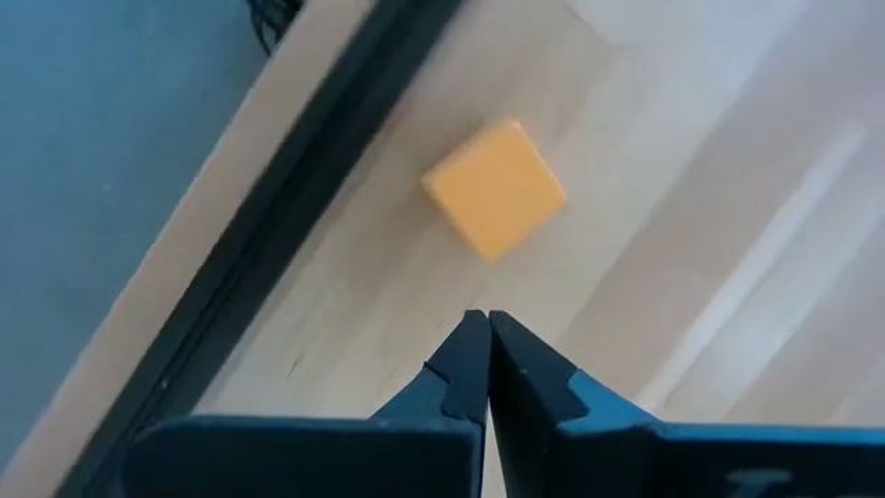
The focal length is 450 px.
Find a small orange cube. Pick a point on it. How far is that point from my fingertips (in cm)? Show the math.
Where the fingertips would meet: pixel (488, 332), depth ~ 11.0 cm
Small orange cube: pixel (494, 187), depth ~ 12.9 cm
Ahead = object depth - fingertip depth = 12.9 - 11.0 = 1.9 cm
Right of the fingertips ~ 0.4 cm
Down from the fingertips ~ -3.8 cm
Distance = sqrt(ahead**2 + right**2 + down**2) = sqrt(1.9**2 + 0.4**2 + (-3.8)**2) = 4.3 cm
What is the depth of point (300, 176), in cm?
13.3
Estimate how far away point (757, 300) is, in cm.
18.8
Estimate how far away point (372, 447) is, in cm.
3.5
